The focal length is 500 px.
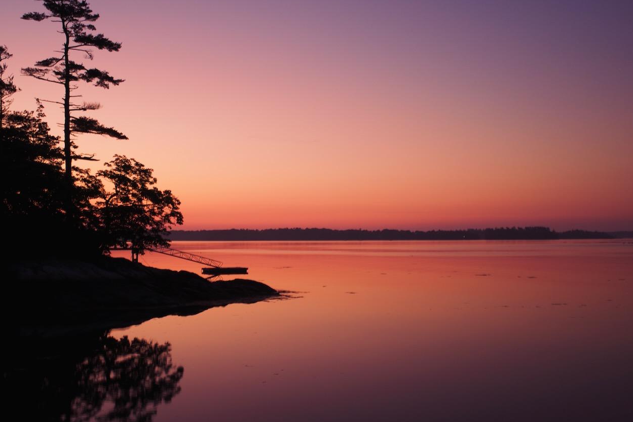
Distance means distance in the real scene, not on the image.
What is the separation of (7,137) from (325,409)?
3369 centimetres

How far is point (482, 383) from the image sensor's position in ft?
61.1

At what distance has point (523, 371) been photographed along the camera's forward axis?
66.8ft

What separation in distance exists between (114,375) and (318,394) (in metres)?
7.93

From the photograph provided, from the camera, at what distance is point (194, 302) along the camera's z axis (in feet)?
131

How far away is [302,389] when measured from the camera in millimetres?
17829

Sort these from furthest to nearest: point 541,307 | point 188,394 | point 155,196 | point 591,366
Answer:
1. point 155,196
2. point 541,307
3. point 591,366
4. point 188,394

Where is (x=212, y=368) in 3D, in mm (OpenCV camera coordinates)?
(-4335, 6571, 20558)

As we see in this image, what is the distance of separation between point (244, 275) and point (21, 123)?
38.4 meters

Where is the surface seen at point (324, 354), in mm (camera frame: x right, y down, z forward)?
(342, 6741, 23269)

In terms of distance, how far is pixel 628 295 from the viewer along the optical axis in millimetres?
45014

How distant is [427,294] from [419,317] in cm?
1344

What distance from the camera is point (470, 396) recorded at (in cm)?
1711

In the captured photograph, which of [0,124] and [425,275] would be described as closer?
[0,124]

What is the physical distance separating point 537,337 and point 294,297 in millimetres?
22805

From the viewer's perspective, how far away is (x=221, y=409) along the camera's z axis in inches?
609

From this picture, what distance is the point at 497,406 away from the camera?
16037 mm

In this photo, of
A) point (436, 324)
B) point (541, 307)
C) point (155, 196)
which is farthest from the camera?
point (155, 196)

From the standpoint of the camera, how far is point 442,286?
178ft

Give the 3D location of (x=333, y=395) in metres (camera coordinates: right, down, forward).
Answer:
(0.56, 6.34, 17.08)

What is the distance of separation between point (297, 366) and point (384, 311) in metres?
16.6

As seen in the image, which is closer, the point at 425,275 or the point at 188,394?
the point at 188,394

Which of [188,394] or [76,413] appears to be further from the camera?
[188,394]
